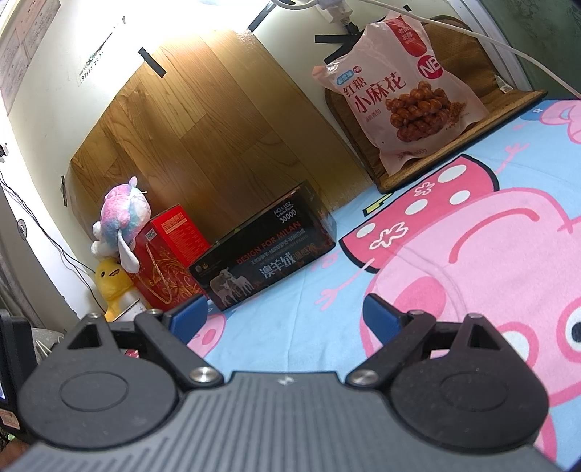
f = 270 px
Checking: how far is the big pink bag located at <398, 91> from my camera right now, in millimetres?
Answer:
The estimated depth of the big pink bag located at <398, 91> from the camera is 357 mm.
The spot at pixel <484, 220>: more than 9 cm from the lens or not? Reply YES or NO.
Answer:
YES
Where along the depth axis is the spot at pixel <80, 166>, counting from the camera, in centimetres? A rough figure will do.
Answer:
The spot at pixel <80, 166> has a depth from the camera of 62 cm.
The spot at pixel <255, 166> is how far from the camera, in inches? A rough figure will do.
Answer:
The spot at pixel <255, 166> lies at roughly 21 in from the camera.
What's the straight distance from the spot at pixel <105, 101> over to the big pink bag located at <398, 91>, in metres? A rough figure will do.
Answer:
In the real scene, the spot at pixel <105, 101> and the big pink bag located at <398, 91> are separated by 0.69 m, point to point.
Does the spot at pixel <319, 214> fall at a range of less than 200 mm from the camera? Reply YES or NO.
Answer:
NO
